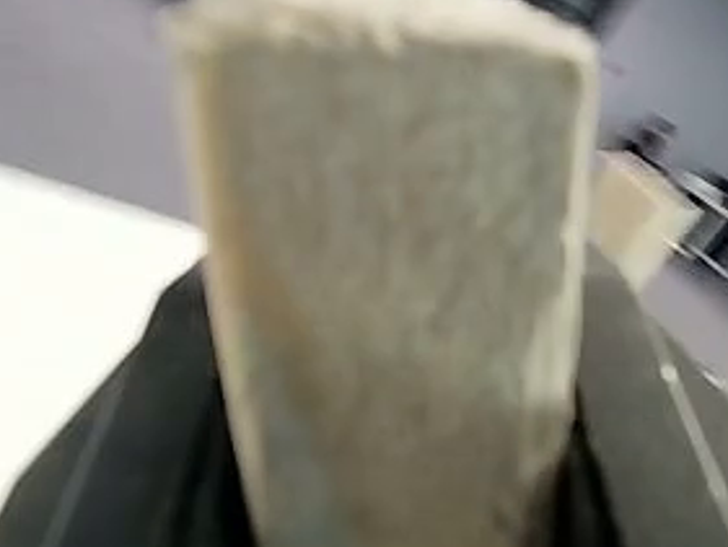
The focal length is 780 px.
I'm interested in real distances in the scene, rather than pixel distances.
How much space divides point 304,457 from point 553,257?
2.4cm

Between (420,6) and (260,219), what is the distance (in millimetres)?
19

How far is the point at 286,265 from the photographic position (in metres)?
0.056

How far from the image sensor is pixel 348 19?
0.175ft

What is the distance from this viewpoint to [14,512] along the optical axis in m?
0.058

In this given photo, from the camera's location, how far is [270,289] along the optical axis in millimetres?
56

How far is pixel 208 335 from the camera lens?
0.219ft

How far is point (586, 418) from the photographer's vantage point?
6.1cm

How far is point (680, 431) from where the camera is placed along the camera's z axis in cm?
6.0

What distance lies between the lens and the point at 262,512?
0.063m

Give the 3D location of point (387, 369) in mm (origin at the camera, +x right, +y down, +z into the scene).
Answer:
(2, 7, 59)

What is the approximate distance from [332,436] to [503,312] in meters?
0.016

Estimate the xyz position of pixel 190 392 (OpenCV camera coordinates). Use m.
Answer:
(-0.014, 0.009, 0.062)

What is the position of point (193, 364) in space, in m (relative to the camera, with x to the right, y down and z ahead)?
(-0.014, 0.007, 0.064)

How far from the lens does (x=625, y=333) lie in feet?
0.224
